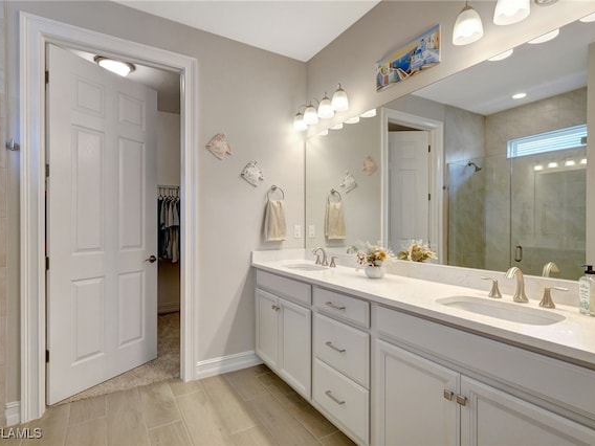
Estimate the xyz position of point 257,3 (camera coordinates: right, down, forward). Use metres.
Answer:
(-0.28, -1.51, 2.20)

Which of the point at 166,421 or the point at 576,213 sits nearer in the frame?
the point at 576,213

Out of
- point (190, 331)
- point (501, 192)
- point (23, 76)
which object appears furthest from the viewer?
point (190, 331)

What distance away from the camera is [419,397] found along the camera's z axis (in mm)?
1280

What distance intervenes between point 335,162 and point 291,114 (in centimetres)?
66

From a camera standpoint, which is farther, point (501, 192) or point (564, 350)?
point (501, 192)

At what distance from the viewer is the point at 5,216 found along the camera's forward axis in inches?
75.1

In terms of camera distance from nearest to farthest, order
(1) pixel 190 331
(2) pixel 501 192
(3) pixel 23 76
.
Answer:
1. (2) pixel 501 192
2. (3) pixel 23 76
3. (1) pixel 190 331

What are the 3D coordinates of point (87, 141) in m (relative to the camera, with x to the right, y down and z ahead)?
(-1.50, -0.58, 2.32)

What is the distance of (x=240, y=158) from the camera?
8.72 feet

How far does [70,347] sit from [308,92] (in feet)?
9.07

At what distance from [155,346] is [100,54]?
7.62 feet

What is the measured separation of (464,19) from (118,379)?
3.23m

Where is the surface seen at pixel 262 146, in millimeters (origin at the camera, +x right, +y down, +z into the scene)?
(-301, -668, 2768)

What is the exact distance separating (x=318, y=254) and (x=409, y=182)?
3.37 ft

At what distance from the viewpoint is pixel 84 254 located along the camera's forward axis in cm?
231

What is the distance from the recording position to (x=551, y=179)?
1.34m

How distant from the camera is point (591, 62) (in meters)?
1.23

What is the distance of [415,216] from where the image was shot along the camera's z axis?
203 cm

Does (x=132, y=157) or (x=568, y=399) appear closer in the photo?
(x=568, y=399)

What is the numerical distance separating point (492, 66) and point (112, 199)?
2.63 m

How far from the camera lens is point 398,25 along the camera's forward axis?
203cm

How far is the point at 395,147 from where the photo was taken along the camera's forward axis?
7.09ft
